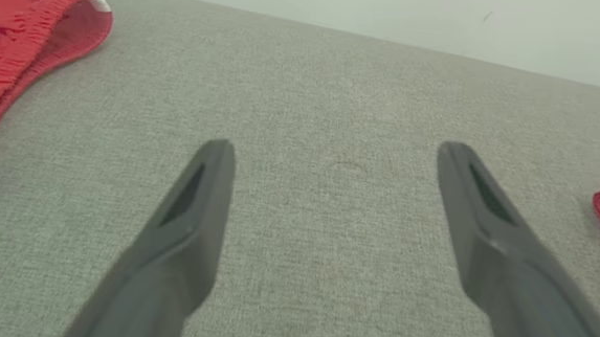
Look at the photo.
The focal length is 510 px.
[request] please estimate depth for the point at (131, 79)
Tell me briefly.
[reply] Looking through the camera, the point at (131, 79) is about 32.5 centimetres away.
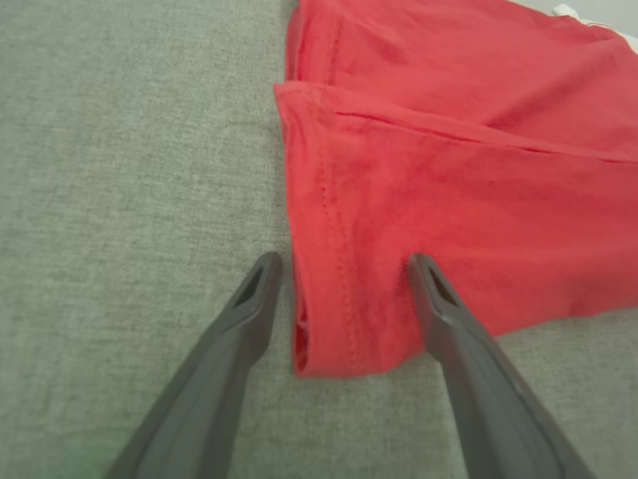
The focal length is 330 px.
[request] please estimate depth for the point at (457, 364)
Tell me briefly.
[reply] Looking through the camera, the point at (457, 364) is about 7.2 centimetres away.
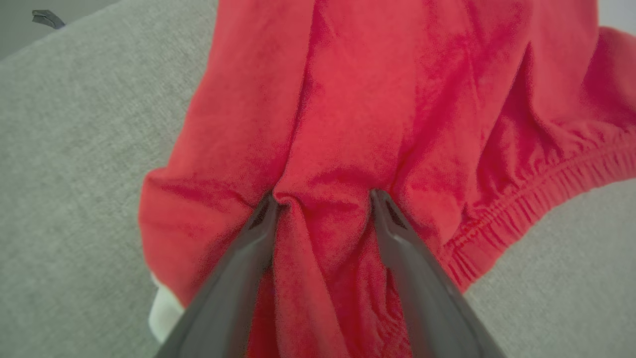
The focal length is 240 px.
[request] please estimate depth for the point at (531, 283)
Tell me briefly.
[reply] Looking through the camera, the point at (531, 283) is about 9.7 centimetres away.
